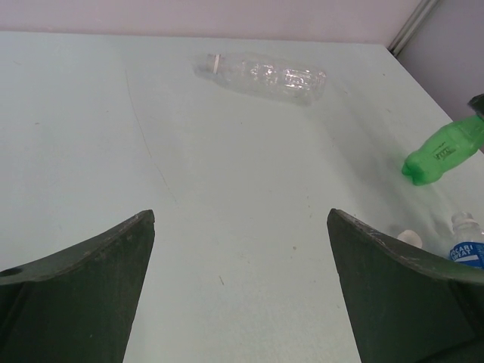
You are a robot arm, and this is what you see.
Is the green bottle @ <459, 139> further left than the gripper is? no
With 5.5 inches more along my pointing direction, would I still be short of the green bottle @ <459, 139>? yes
